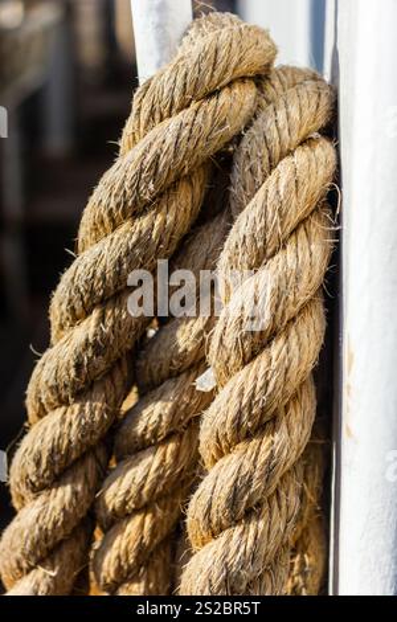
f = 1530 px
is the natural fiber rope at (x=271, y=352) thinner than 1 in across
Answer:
No.
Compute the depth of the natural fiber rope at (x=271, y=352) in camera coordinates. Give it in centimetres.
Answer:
58 cm.
